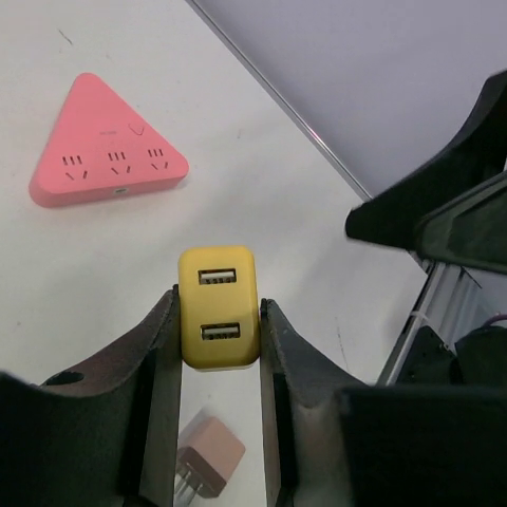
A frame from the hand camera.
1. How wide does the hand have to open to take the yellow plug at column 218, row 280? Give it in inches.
1.0in
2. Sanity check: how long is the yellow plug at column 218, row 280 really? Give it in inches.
1.6in
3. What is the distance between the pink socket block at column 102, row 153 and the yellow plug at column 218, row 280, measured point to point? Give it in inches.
11.2in
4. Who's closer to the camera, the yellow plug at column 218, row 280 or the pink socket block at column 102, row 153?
The yellow plug
